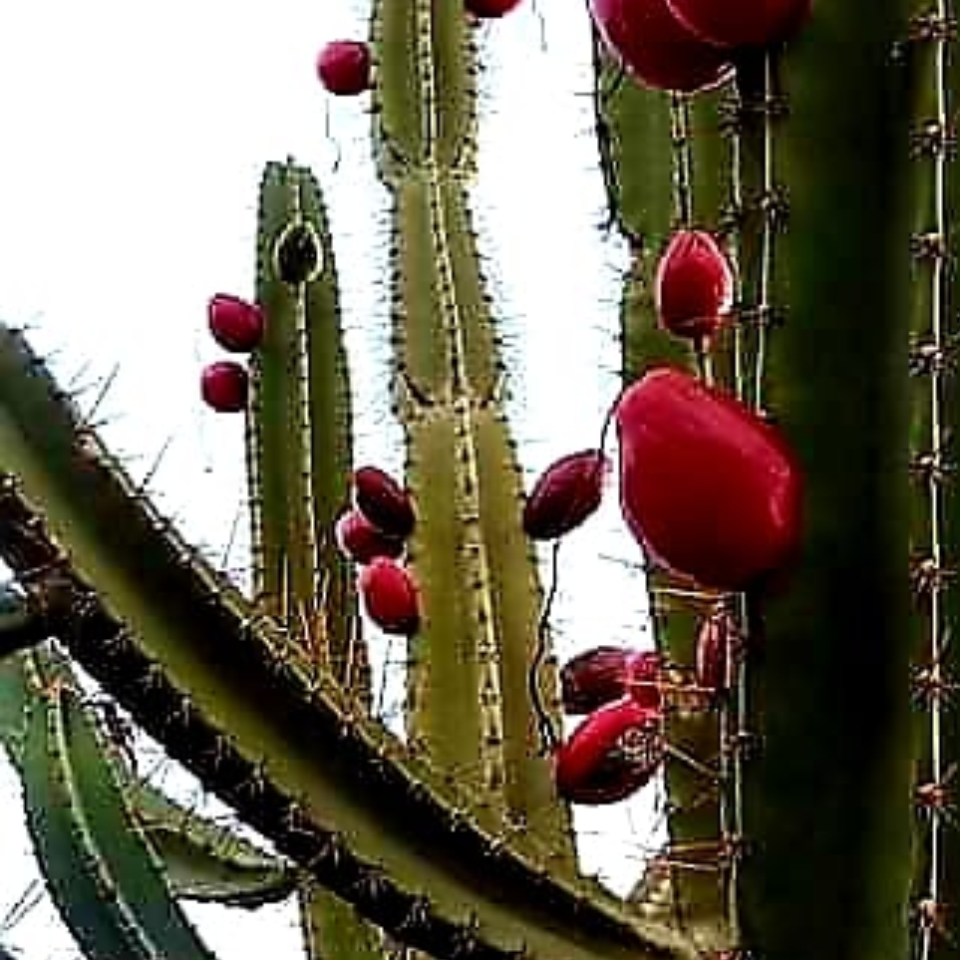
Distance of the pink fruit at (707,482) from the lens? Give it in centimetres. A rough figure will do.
110

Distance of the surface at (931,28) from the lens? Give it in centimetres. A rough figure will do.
113

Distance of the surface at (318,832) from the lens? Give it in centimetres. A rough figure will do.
145

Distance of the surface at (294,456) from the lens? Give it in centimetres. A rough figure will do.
192

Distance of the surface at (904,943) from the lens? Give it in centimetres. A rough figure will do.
115

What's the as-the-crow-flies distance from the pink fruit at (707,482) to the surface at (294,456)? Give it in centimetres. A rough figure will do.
85

